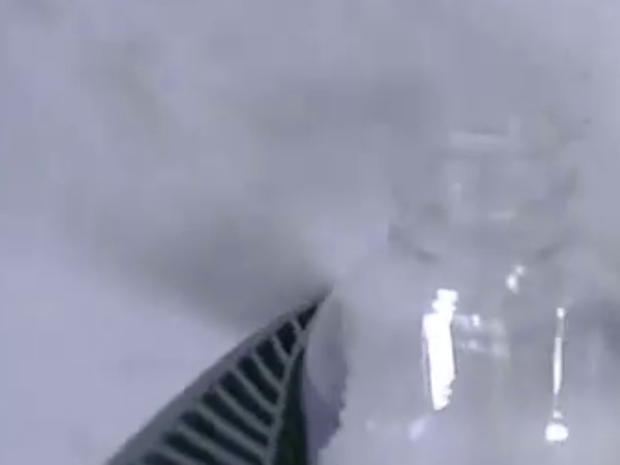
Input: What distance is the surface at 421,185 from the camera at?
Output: About 11.3 cm
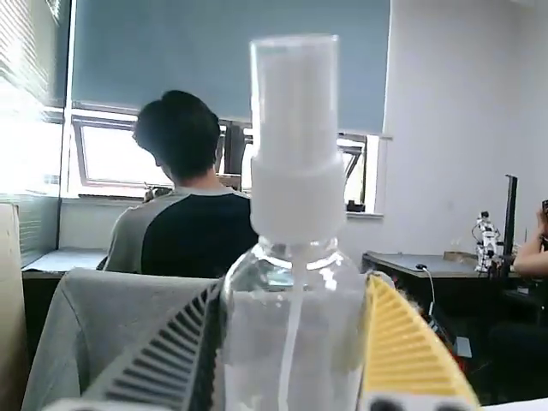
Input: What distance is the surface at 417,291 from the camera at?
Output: About 228.0 cm
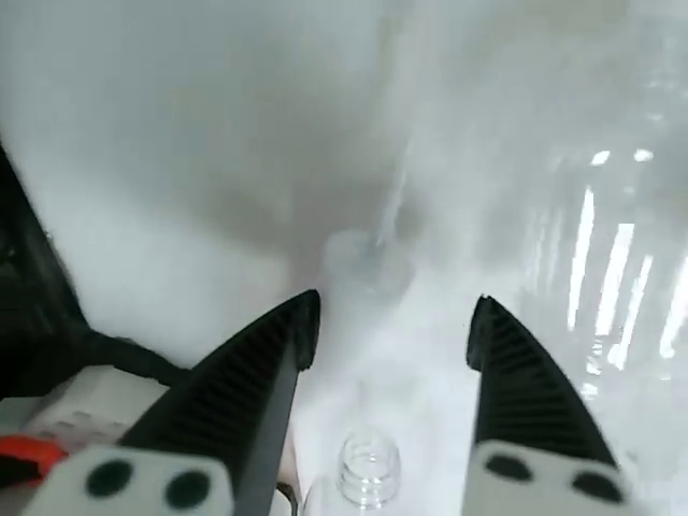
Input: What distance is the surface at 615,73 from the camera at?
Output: About 11.0 cm
